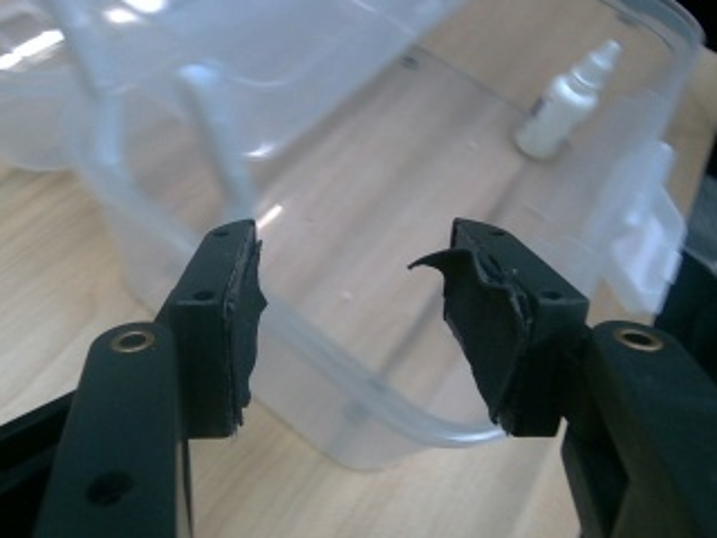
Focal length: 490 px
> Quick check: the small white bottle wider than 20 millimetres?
yes
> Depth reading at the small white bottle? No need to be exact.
about 318 millimetres
